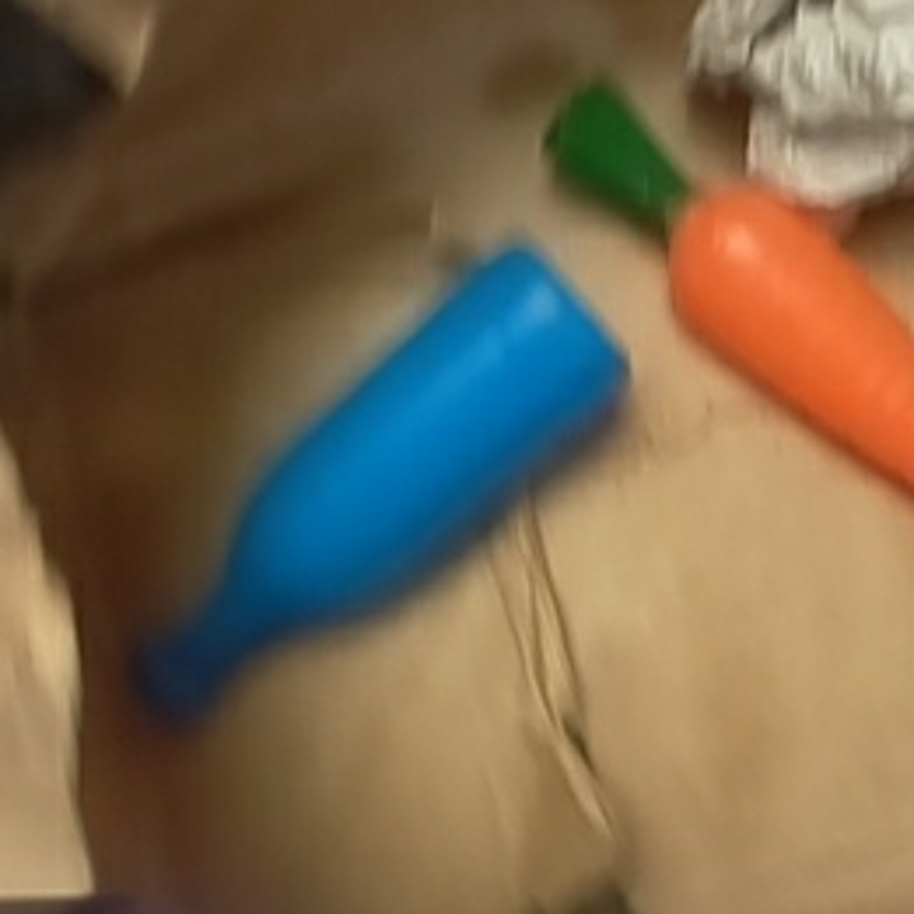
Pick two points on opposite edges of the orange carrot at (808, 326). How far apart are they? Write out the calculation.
Physical size ≈ 2.8 cm
Endpoints: (755, 380), (862, 273)
Size in pixels = √((862 − 755)² + (380 − 273)²) = 151 px
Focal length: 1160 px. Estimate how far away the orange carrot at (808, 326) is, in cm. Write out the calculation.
Distance = focal length × physical size / size in pixels = 1160 × 2.8 / 151 = 21.5 cm
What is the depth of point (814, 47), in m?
0.194
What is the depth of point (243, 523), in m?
0.217
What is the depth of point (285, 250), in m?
0.234
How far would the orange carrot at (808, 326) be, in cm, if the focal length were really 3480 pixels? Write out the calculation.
Distance = focal length × physical size / size in pixels = 3480 × 2.8 / 151 = 64.5 cm
